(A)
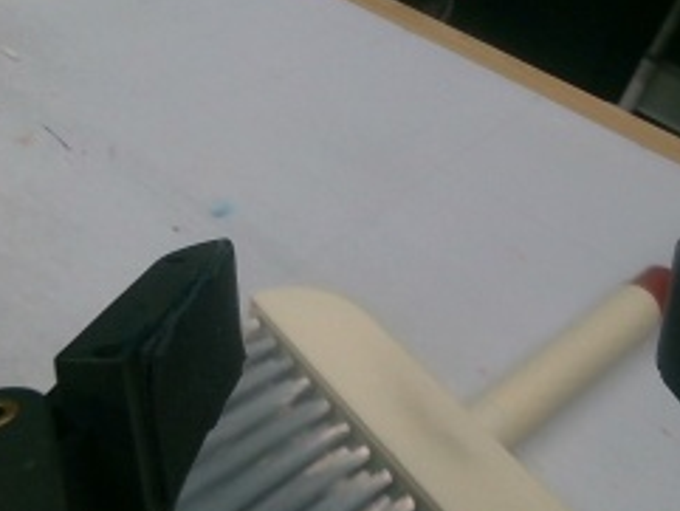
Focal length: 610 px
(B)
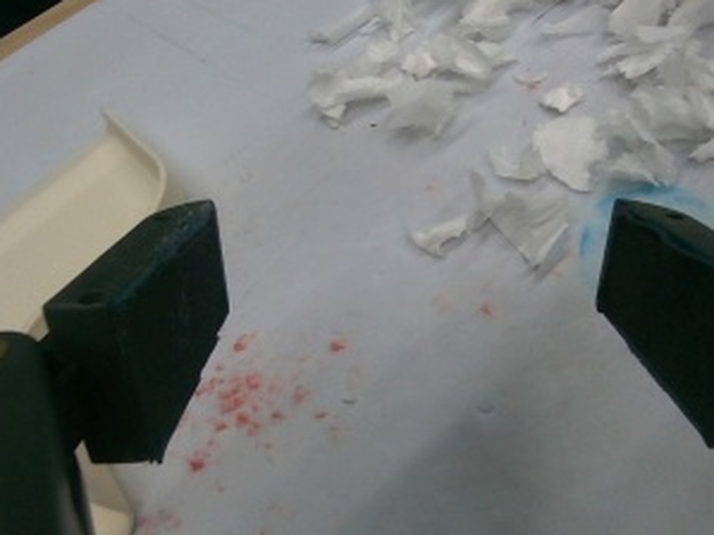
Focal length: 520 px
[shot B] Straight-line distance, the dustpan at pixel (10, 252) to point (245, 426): 14.6 centimetres.
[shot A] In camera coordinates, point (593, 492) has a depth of 19.9 centimetres.
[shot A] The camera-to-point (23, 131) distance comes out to 29.1 centimetres.
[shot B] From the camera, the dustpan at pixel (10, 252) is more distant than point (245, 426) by 7.5 centimetres.
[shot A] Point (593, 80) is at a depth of 167.6 centimetres.
